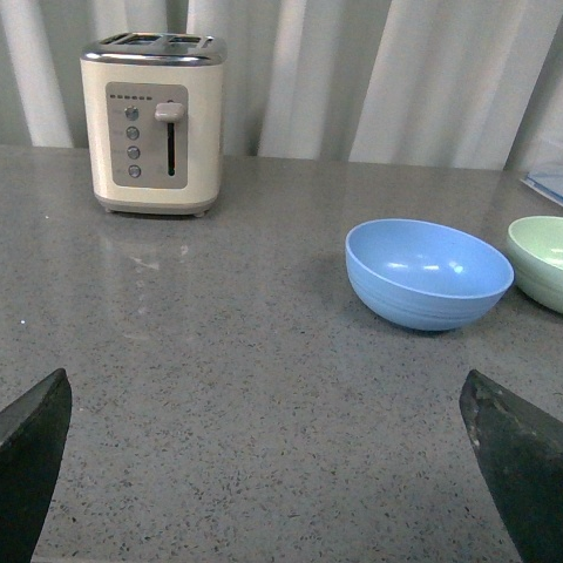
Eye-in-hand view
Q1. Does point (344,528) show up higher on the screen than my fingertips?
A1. no

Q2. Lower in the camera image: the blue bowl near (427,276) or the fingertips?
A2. the fingertips

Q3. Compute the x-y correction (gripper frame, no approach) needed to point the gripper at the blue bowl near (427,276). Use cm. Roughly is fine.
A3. right 19 cm, down 14 cm

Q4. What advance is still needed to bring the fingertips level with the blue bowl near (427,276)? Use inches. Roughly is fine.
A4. 12 in

